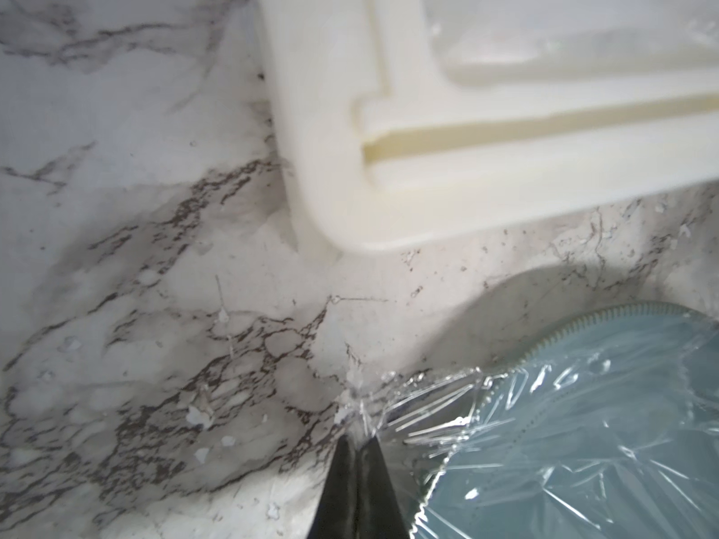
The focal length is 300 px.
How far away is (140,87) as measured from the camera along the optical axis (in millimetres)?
101

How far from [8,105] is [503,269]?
7.13 inches

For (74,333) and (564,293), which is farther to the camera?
(564,293)

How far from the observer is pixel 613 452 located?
137 millimetres

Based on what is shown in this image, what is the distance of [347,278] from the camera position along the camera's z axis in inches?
4.53

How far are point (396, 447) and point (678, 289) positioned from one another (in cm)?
16.3

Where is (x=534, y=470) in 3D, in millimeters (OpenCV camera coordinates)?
(75, 80, 130)

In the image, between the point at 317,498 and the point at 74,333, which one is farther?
the point at 74,333

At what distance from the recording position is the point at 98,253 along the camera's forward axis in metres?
0.10

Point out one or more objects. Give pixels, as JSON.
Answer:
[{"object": "plate", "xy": [625, 311]}]

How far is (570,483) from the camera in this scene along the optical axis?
0.13 metres

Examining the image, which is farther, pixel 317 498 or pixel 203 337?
pixel 203 337

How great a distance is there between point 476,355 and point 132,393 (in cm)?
12.8

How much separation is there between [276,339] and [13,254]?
84 mm

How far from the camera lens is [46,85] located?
0.309 ft

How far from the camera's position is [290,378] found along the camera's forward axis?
10.9cm

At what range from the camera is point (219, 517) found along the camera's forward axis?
101 mm

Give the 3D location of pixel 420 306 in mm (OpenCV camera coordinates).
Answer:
(25, 14, 122)
